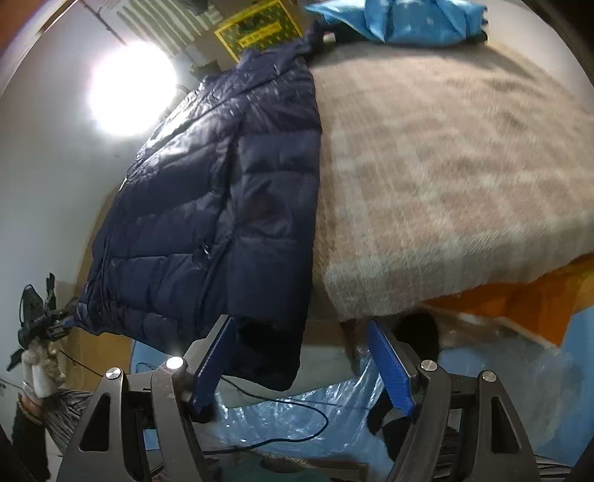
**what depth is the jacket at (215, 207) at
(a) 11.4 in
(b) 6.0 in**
(b)

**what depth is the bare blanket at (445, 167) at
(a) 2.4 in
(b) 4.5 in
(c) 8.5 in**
(b)

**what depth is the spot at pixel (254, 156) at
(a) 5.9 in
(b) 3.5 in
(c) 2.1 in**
(a)

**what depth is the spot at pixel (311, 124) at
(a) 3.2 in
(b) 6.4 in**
(b)

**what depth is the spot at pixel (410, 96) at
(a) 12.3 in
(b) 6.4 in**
(b)

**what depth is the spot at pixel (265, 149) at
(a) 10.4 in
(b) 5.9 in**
(b)

